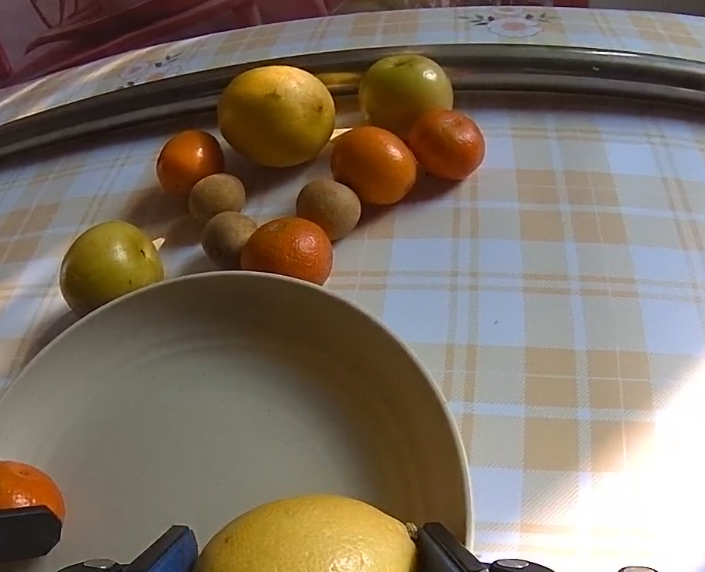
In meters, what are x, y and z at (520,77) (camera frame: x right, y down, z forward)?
(0.093, -0.119, 0.301)

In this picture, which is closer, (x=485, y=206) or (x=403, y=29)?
(x=485, y=206)

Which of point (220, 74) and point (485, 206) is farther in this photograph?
point (220, 74)

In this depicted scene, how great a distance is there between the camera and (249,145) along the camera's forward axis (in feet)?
0.93

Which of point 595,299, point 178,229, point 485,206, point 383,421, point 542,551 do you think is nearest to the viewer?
point 542,551

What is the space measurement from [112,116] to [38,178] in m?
0.07

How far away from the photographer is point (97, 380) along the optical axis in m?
0.22

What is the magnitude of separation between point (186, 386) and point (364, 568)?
0.438ft

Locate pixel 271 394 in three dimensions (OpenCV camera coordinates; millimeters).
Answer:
(-30, 40, 212)

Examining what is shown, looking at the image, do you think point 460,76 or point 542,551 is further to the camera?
point 460,76

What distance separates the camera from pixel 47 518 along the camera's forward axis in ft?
0.54

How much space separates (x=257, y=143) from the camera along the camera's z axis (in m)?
0.28

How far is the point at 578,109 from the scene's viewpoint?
300 mm

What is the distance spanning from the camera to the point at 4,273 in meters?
0.30

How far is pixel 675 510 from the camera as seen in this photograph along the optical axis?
16.3 cm

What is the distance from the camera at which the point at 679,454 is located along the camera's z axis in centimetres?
17.5

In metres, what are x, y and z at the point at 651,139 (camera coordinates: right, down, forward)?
(0.160, -0.085, 0.278)

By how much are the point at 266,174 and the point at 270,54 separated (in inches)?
5.85

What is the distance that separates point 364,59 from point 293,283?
16.8 centimetres

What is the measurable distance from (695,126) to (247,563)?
1.041 feet

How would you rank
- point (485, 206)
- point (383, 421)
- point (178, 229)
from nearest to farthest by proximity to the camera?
point (383, 421), point (485, 206), point (178, 229)

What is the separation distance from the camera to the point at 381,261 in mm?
252

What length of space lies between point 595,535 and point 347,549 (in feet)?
0.33
